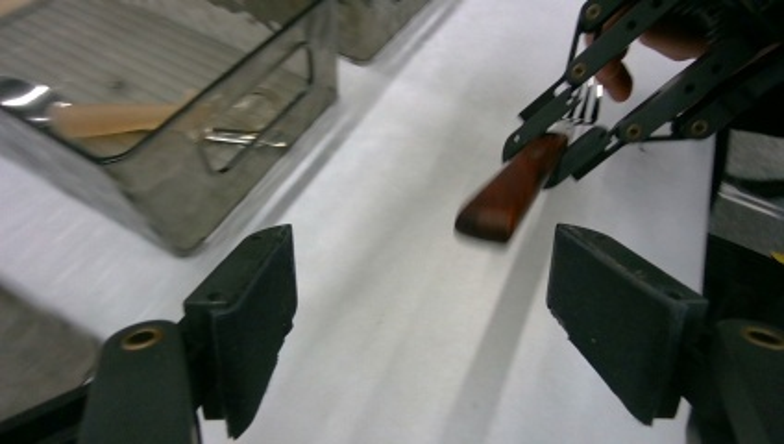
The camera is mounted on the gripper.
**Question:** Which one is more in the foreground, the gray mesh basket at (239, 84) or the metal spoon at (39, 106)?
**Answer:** the gray mesh basket

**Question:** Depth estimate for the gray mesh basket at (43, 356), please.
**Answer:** 5.7 inches

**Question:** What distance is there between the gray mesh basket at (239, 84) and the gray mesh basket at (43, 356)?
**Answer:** 5.1 inches

